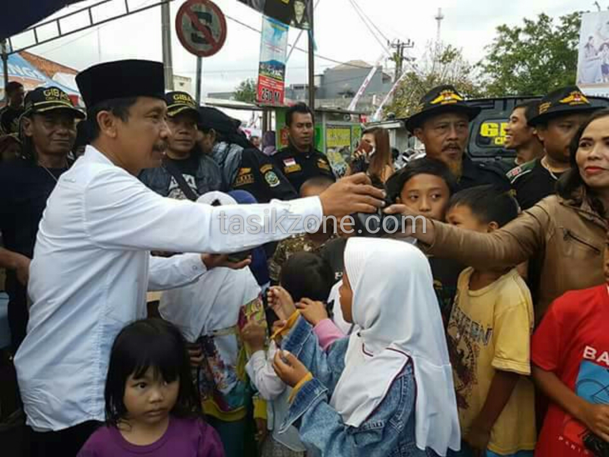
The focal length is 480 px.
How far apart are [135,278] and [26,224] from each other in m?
1.59

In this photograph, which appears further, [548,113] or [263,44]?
[263,44]

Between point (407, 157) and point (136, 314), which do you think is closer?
point (136, 314)

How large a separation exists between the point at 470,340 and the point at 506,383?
0.22m

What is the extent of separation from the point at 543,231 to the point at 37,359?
2.01 metres

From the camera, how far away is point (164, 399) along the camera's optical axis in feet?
5.49

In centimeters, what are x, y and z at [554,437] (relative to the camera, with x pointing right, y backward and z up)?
(91, -174, -76)

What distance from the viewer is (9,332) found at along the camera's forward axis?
2.63 m

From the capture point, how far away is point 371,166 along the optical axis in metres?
6.14

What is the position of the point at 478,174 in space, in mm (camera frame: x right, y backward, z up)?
(1132, -3100, 353)

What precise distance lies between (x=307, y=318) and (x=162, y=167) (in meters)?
1.71

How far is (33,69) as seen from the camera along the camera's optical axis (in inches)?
485

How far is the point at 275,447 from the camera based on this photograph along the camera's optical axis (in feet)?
7.32

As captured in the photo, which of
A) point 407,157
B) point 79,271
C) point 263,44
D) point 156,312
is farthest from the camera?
point 407,157

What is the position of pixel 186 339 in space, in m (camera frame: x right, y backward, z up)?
(-0.56, -2.28, -0.53)

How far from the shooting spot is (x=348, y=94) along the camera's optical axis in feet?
190

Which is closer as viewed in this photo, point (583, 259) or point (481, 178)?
point (583, 259)

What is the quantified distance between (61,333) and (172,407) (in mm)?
488

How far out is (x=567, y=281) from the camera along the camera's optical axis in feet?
6.25

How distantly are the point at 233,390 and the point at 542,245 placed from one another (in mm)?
1541

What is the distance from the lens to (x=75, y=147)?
4.46 metres

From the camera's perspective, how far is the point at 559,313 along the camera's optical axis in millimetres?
1735

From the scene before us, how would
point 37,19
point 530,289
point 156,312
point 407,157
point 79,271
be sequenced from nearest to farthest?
1. point 79,271
2. point 530,289
3. point 156,312
4. point 37,19
5. point 407,157
